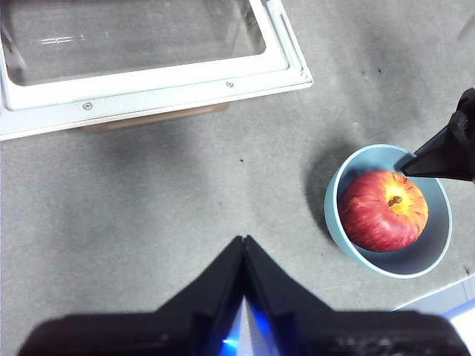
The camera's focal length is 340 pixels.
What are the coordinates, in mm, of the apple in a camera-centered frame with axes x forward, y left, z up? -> [294, -122, -27]
